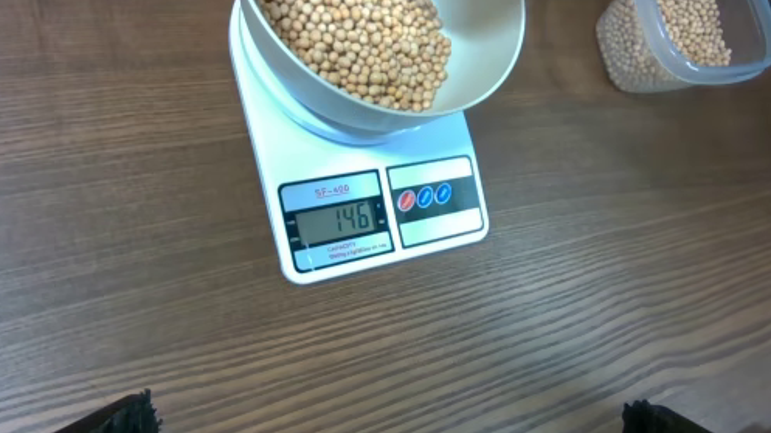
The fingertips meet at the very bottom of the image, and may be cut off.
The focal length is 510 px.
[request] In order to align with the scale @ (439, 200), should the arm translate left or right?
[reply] right
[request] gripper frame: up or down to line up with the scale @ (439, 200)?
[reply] down
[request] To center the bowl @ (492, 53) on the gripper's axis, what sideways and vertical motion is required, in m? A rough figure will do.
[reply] right 0.05 m, up 0.04 m
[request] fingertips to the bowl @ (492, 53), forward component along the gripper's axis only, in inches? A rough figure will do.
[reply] about 10 in
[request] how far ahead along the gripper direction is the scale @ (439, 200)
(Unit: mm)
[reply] about 256 mm
